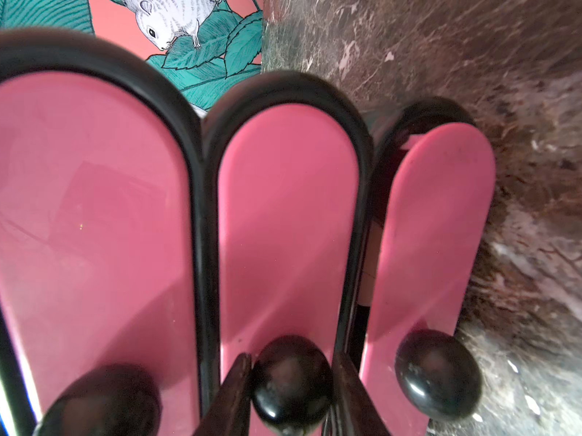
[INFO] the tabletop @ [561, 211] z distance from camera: 0.089 metres.
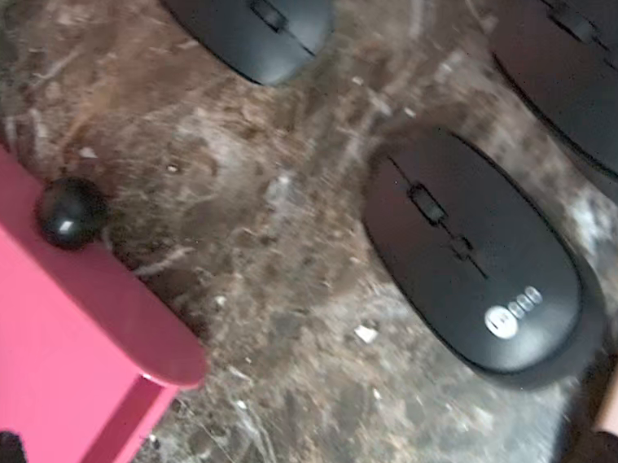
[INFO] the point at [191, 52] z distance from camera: 0.250 metres.
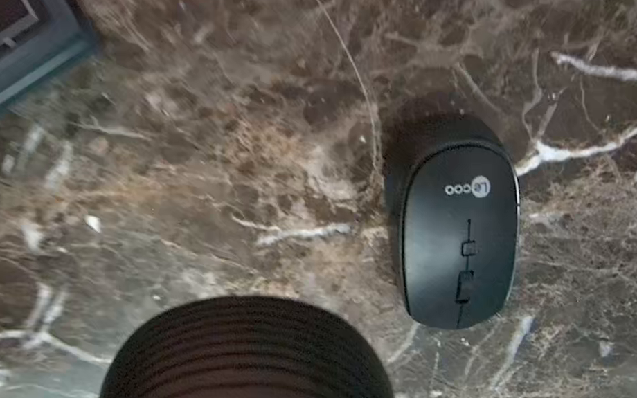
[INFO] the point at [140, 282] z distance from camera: 0.228 metres.
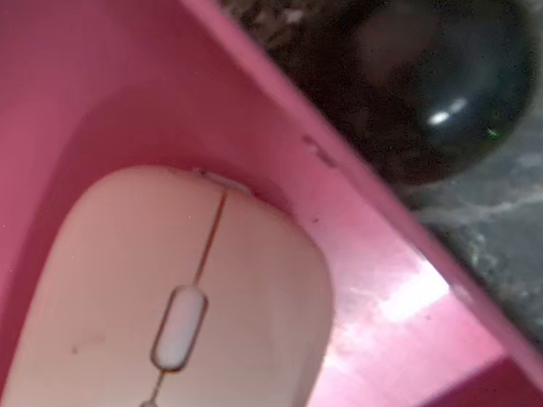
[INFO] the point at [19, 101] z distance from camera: 0.099 metres.
